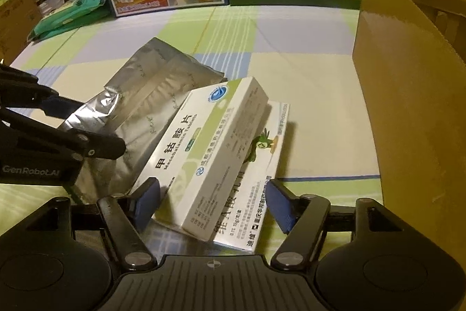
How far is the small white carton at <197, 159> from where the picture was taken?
6.4 in
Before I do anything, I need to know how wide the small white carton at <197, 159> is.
2.4 in
